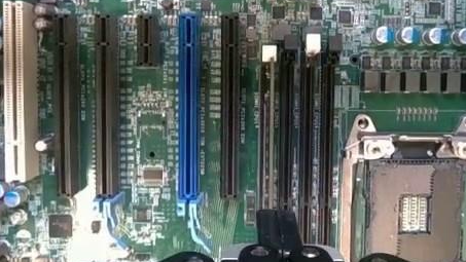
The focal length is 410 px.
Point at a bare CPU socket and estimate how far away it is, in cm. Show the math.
Location: (416, 196)
Opposite edges: (370, 212), (460, 214)
Apparent size = √((460 − 370)² + (214 − 212)²) = 90 px
Actual size ≈ 4.8 cm
Distance from the camera = focal length × actual size / apparent size = 410 × 4.8 / 90 = 21.9 cm
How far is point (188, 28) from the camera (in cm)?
19.8
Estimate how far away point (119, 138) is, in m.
0.21
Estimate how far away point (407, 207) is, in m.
0.21
